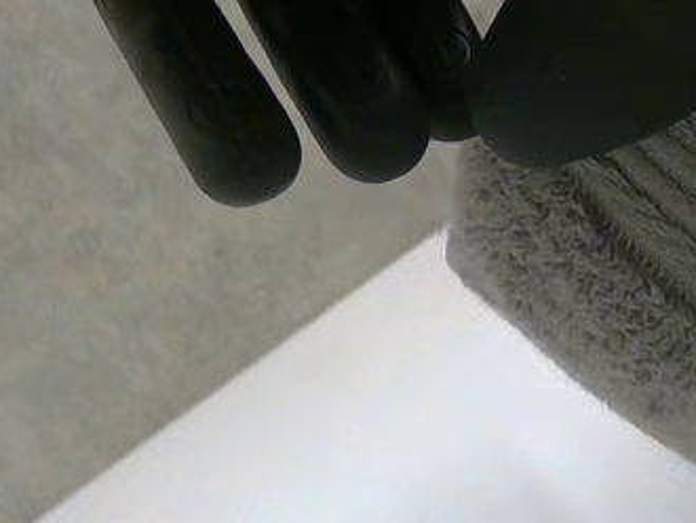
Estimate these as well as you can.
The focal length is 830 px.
Prompt: I'm wondering how far the spot at column 110, row 378 is from the spot at column 1, row 370. Measure in cm.
Response: roughly 8.2 cm

Prompt: I'm wondering how far the spot at column 450, row 332 is from the spot at column 209, row 216. Measure in cm.
Response: roughly 23.8 cm

Prompt: I'm wondering how far the spot at column 76, row 477 is from the spot at column 342, row 199. Measure in cm.
Response: roughly 32.2 cm

Prompt: Say which is nearer to the lens: the spot at column 342, row 199 or the spot at column 450, row 332.
Response: It looks like the spot at column 450, row 332 is nearer.

Prompt: Let me know the depth of the spot at column 1, row 370. Measure in cm.
Response: Its depth is about 70.9 cm.

